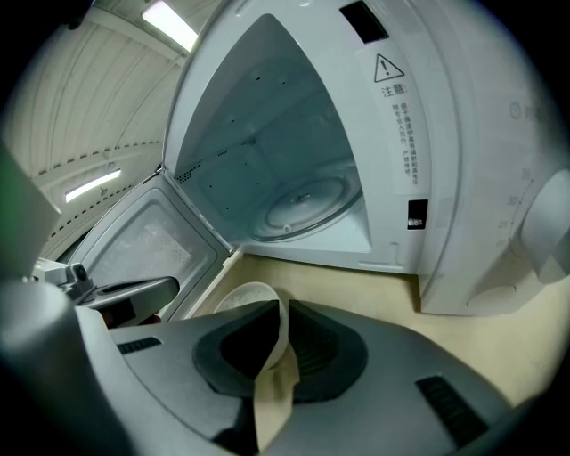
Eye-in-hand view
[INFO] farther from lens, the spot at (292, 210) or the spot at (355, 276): the spot at (292, 210)
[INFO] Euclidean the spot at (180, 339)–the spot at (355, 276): 160 mm
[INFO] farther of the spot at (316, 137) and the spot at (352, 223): the spot at (316, 137)
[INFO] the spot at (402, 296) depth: 96 mm
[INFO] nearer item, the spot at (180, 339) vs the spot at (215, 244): the spot at (180, 339)
